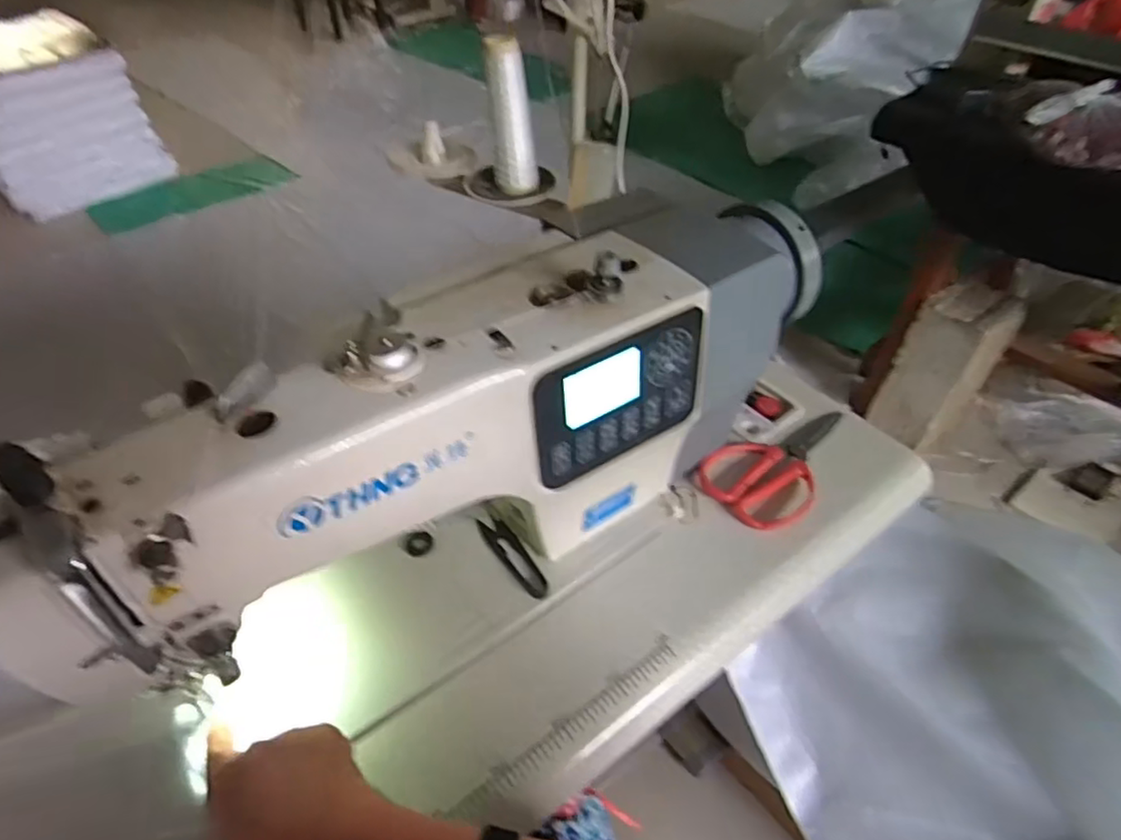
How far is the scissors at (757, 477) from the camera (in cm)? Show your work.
Edge pixels: (690, 474), (834, 428)
Actual span across the line of sight ≈ 14.7 cm
Span in pixels = √((834 − 690)² + (474 − 428)²) = 151 px
Focal length ≈ 640 px
Depth = focal length × actual span ÷ span in pixels = 640 × 14.7 ÷ 151 = 62.3 cm
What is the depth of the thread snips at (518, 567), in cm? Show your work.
Edge pixels: (481, 520), (545, 598)
Actual span across the line of sight ≈ 8.7 cm
Span in pixels = √((545 − 481)² + (598 − 520)²) = 101 px
Depth = focal length × actual span ÷ span in pixels = 640 × 8.7 ÷ 101 = 55.1 cm
